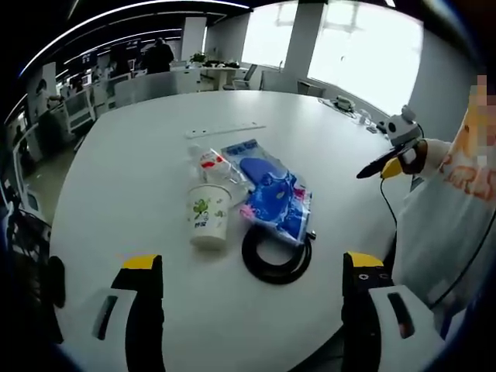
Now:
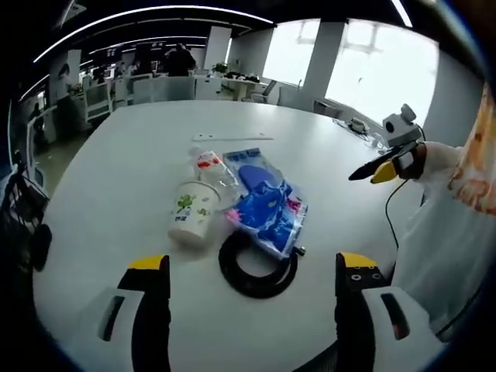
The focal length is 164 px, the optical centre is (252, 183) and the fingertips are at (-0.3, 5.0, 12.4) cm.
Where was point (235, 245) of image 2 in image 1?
[254, 239]
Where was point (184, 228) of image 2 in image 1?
[206, 233]
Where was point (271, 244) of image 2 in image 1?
[287, 234]
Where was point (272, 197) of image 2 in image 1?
[279, 188]
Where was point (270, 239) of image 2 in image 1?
[285, 229]
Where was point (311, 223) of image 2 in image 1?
[316, 207]
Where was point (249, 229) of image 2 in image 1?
[266, 223]
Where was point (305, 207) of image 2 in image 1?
[309, 193]
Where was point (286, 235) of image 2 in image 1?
[298, 223]
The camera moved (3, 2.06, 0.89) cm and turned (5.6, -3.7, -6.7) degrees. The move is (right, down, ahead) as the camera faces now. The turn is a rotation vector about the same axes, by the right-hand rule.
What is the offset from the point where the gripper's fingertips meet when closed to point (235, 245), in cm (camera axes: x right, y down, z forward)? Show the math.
In image 1: (254, 239)
Lens distortion: small
Without the rotation = (254, 239) rotated by (-5.6, 3.7, 6.7) degrees = (257, 258)
Parallax in x = 257 − 235 = 22 px
Pixels from centre = 257 − 252 = 5 px
Depth = (focal length × move right − pixels from centre × move ahead) / parallax = (164 × 3 − 5 × 0.89) / 22 = (492 − 4.45) / 22 = 487.55 / 22 = 22.2 cm
Right of the camera ≈ -2.4 cm
Down from the camera ≈ 8.8 cm
From the fingertips = (right, down, depth) − fingertips = (-2.4, 8.8, 22.2) − (-0.3, 5.0, 12.4) = (-2.1, 3.8, 9.8) cm
Would closing now pinch that exact spot? no
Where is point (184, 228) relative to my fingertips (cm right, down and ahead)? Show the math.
In image 1: (206, 233)
Lens distortion: too large to triangulate
Depth by eye ≈ 18.3 cm
Right of the camera ≈ -8.3 cm
Down from the camera ≈ 5.4 cm
From the fingertips = (right, down, depth) − fingertips = (-8.3, 5.4, 18.3) − (-0.3, 5.0, 12.4) = (-8.0, 0.4, 5.9) cm
Would closing now pinch that exact spot? no
